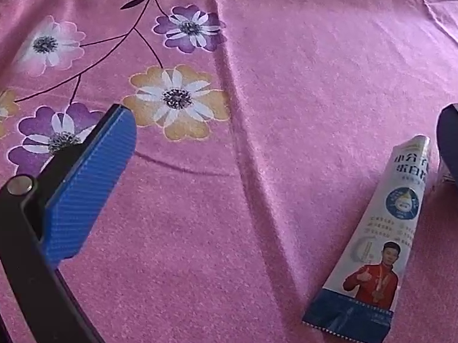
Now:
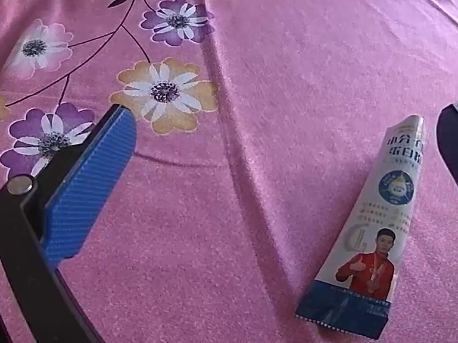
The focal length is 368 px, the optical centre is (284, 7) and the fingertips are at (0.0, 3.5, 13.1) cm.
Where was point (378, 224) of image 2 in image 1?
[384, 237]
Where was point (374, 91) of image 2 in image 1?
[380, 110]
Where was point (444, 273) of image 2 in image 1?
[441, 287]
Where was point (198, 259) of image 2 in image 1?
[208, 265]
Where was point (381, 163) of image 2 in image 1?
[388, 180]
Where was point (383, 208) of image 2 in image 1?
[389, 222]
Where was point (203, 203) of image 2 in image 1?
[214, 210]
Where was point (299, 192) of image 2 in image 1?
[307, 204]
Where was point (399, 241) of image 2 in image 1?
[403, 254]
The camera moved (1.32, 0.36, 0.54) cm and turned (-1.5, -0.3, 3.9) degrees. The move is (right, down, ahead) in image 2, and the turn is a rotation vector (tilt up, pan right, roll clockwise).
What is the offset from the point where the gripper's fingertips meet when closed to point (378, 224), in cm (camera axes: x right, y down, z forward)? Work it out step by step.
Same point in image 1: (384, 237)
Lens distortion: too large to triangulate
Depth by eye ≈ 14.6 cm
Right of the camera ≈ 4.4 cm
Down from the camera ≈ 10.2 cm
Offset = (right, down, depth) − fingertips = (4.4, 10.2, 14.6) − (0.0, 3.5, 13.1) = (4.4, 6.7, 1.5) cm
Between the fingers? no
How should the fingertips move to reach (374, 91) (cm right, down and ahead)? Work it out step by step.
Same point in image 1: (380, 110)
Lens distortion: too large to triangulate
Depth by eye ≈ 26.5 cm
Right of the camera ≈ 6.8 cm
Down from the camera ≈ 6.4 cm
Offset = (right, down, depth) − fingertips = (6.8, 6.4, 26.5) − (0.0, 3.5, 13.1) = (6.8, 2.9, 13.4) cm
Between the fingers? no
